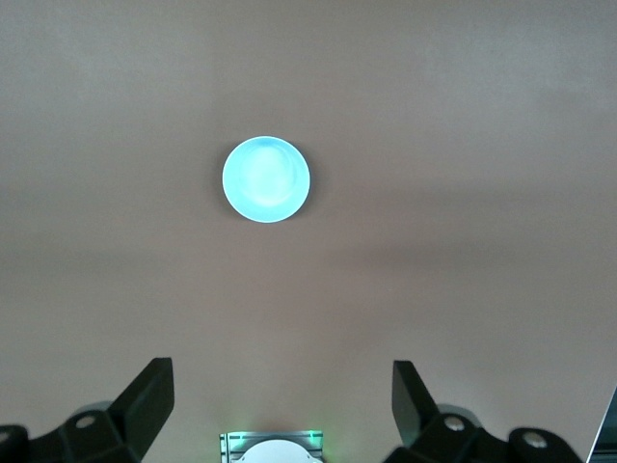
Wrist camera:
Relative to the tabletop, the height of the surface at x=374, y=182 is 0.000 m.
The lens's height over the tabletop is 0.556 m.
